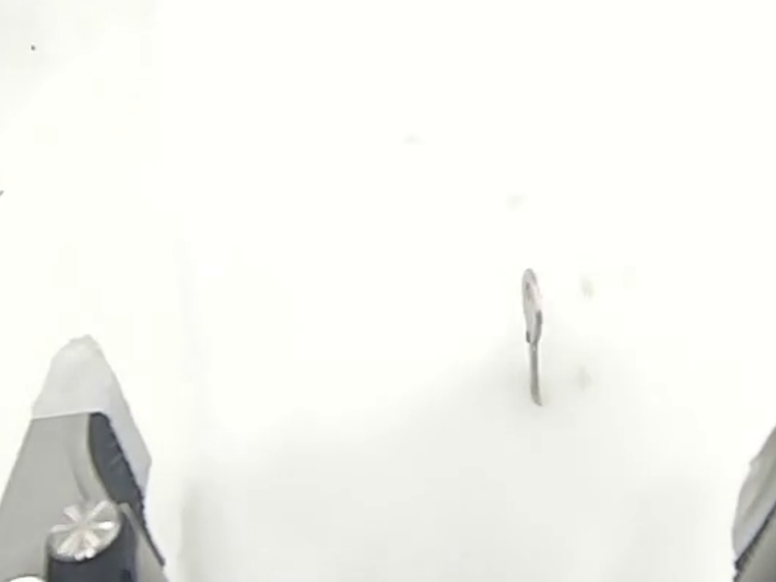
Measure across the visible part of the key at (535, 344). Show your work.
Actual size ~ 3.8 cm
Opposite edges: (529, 268), (540, 405)
Size in the image = sqrt((540 - 529)**2 + (405 - 268)**2) = 137 px
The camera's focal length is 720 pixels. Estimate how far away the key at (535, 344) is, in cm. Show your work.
Depth = focal length * actual size / size in the image = 720 * 3.8 / 137 = 20.0 cm
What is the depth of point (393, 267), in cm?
20.4
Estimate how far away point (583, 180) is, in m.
0.218
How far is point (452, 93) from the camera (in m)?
0.232
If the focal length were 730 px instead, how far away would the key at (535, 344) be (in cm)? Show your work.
Depth = focal length * actual size / size in the image = 730 * 3.8 / 137 = 20.2 cm
